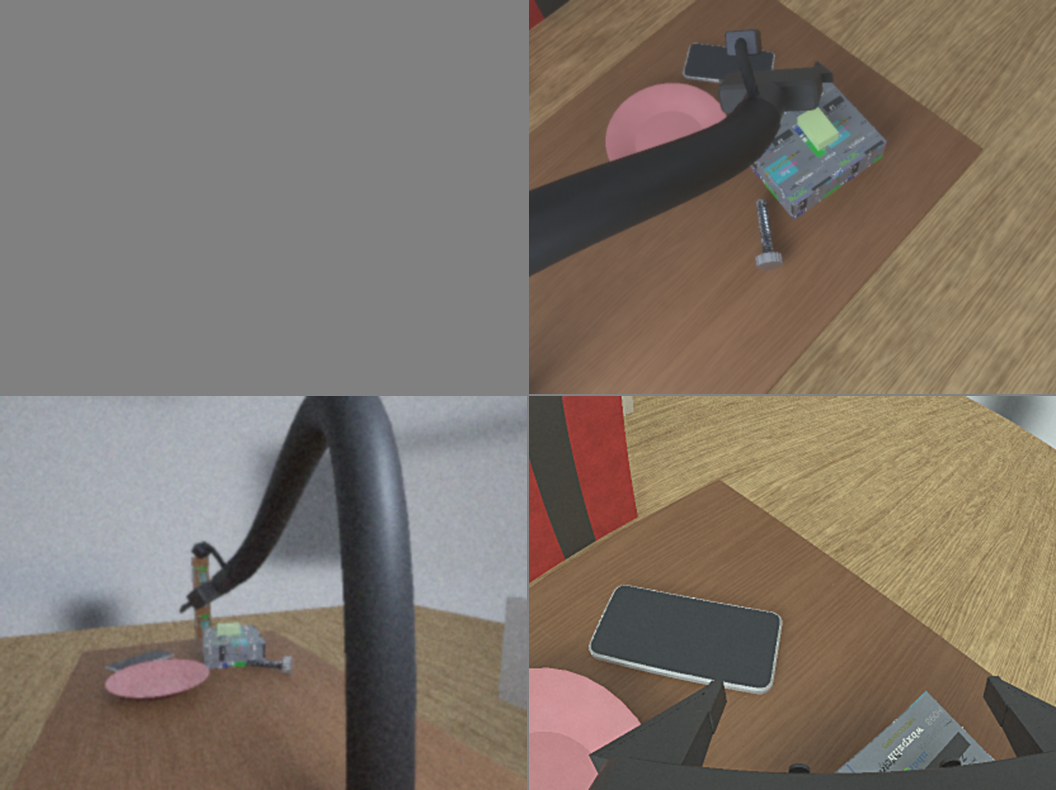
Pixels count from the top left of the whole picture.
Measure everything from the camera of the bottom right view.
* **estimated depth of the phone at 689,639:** 275 mm
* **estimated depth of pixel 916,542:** 1721 mm
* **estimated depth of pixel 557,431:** 1011 mm
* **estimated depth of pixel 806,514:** 1732 mm
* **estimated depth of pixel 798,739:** 245 mm
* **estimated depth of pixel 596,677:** 250 mm
